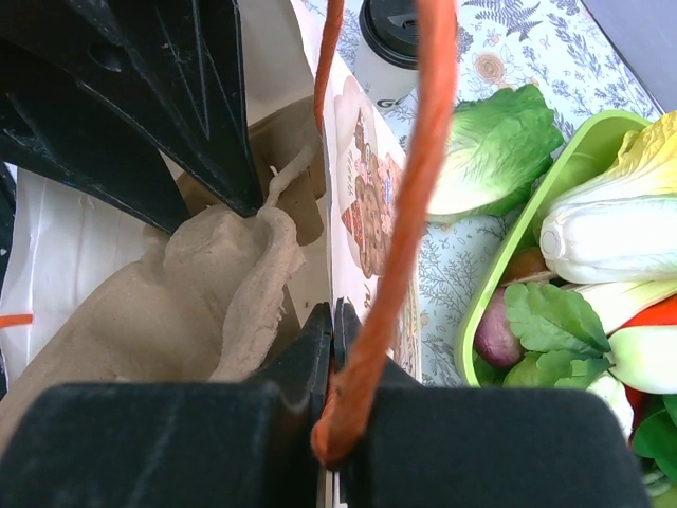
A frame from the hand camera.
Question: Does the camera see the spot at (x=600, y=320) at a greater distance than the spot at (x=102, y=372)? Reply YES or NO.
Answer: YES

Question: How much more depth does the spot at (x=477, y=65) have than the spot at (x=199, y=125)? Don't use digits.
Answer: three hundred sixty-five millimetres

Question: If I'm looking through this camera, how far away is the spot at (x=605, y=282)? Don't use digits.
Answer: three hundred fifty-eight millimetres

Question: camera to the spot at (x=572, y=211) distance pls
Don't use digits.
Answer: three hundred forty-five millimetres

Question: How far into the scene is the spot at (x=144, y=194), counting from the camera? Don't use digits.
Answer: one hundred sixty-four millimetres

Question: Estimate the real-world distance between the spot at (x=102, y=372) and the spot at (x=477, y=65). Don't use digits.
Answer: five hundred seventeen millimetres

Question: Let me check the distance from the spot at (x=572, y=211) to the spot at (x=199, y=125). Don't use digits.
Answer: three hundred eighteen millimetres

